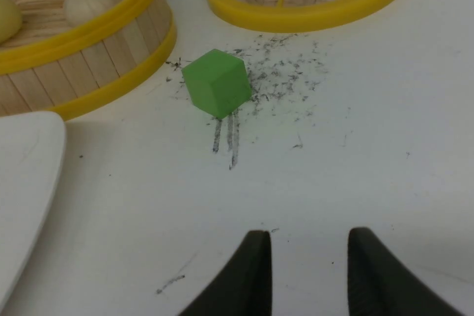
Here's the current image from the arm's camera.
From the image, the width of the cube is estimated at 4.9 centimeters.
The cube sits 31.4 centimeters from the camera.
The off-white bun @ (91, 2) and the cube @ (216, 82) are 14.8 centimeters apart.
